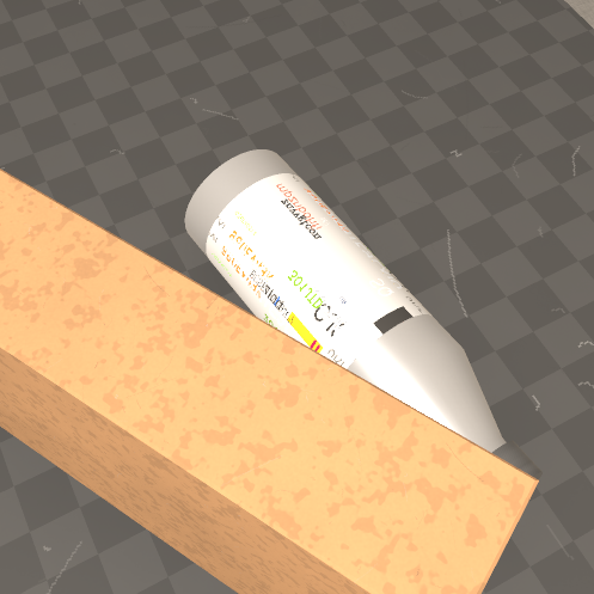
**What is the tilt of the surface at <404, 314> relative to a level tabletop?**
23 deg

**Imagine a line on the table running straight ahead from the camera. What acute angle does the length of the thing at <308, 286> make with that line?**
35 deg

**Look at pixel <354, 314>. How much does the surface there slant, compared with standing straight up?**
78 deg

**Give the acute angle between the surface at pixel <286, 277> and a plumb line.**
56 deg

